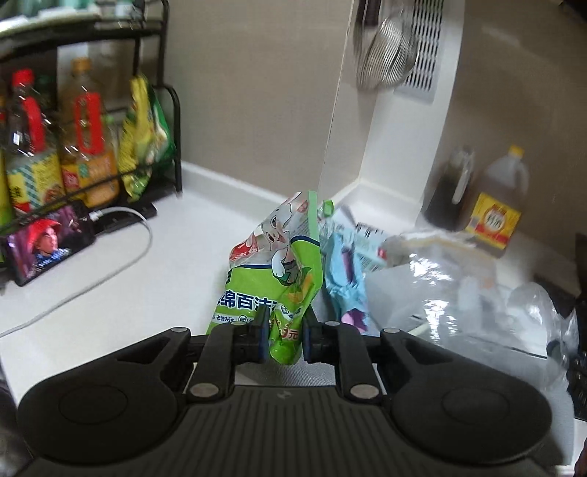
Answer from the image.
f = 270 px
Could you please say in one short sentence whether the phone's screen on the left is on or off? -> The phone's screen is on and showing a picture.
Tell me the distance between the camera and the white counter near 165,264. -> 354 millimetres.
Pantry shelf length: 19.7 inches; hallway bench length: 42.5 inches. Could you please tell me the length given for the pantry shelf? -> 19.7 inches
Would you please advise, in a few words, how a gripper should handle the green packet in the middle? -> Pinch it gently, without squeezing hard.
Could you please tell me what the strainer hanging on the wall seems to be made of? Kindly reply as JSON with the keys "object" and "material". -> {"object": "strainer", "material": "metal"}
